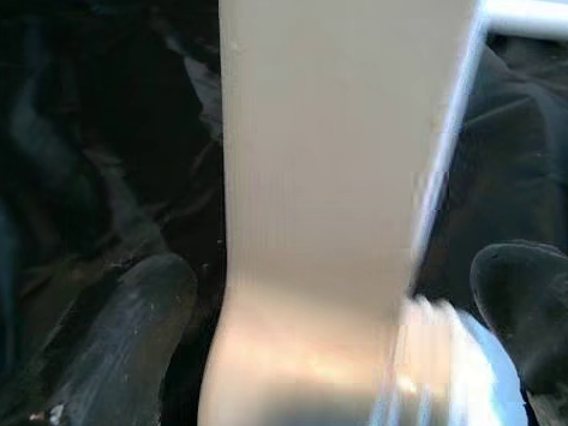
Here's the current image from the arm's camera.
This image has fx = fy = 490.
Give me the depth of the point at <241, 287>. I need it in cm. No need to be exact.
10 cm
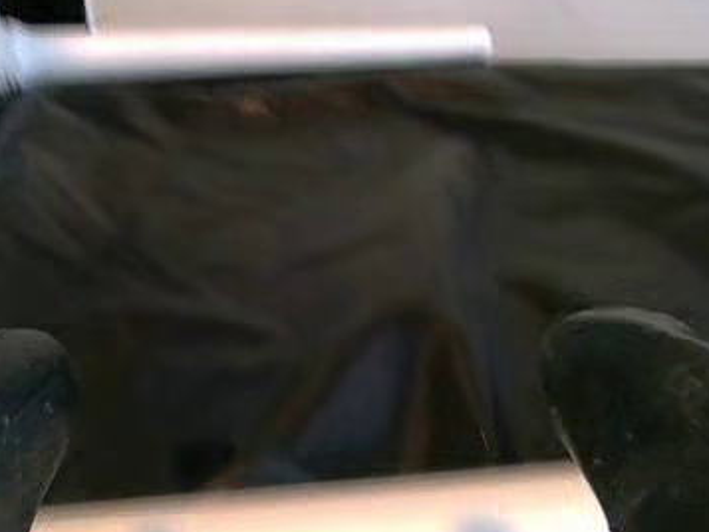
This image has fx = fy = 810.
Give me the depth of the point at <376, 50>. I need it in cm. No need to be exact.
60 cm
